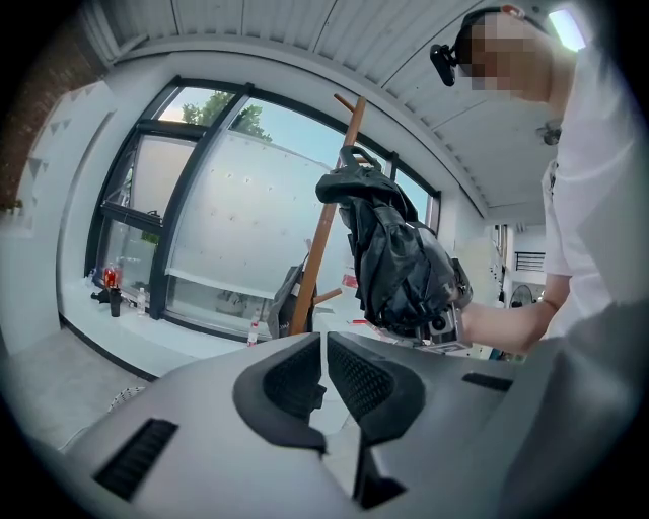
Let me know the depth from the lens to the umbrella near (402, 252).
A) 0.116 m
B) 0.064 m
A
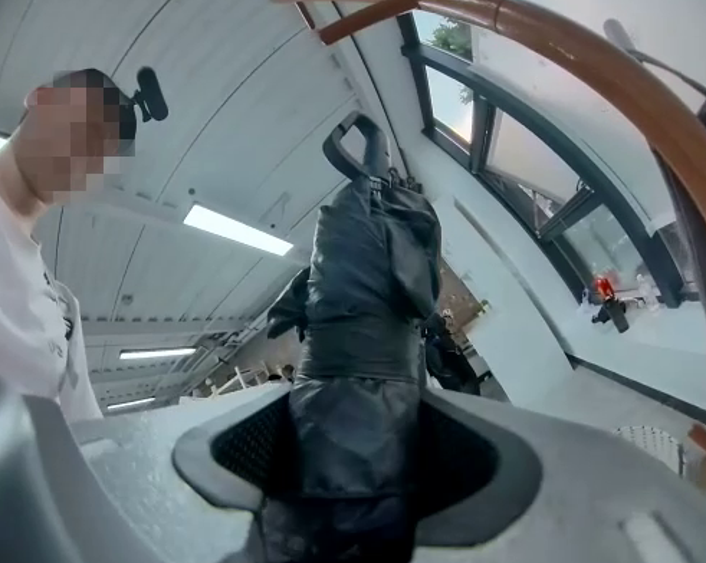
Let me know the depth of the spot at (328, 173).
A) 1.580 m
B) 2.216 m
B
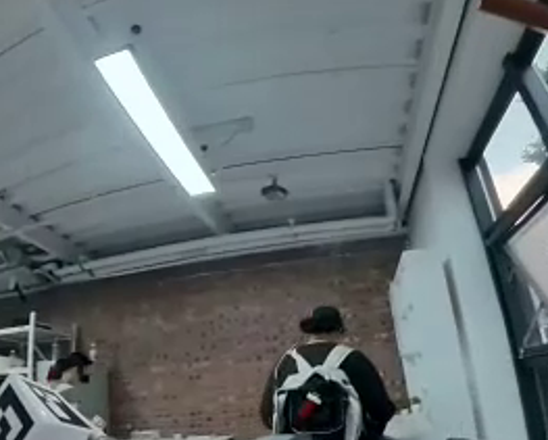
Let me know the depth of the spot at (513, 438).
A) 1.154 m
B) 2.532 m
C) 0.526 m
A
